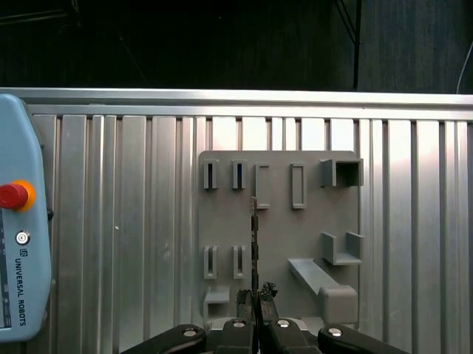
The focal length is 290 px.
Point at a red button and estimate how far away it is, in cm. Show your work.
Location: (13, 195)
Opposite edges: (14, 184), (14, 209)
Span in the image = 209 - 184 = 25 px
Physical span ≈ 2.8 cm
Depth = focal length × physical span / span in the image = 290 × 2.8 / 25 = 32.5 cm
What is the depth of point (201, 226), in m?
0.377
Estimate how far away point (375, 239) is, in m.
0.386
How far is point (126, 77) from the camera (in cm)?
121.4
